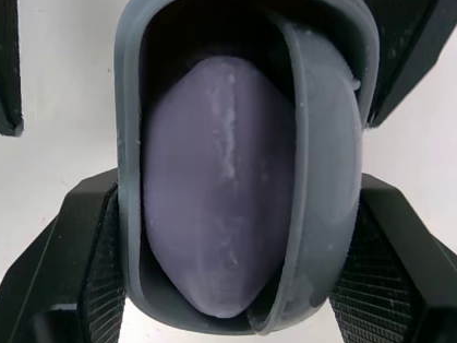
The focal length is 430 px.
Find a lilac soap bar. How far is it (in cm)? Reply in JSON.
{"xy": [217, 156], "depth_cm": 5.9}
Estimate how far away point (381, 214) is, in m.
0.07
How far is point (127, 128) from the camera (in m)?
0.07
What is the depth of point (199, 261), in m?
0.06
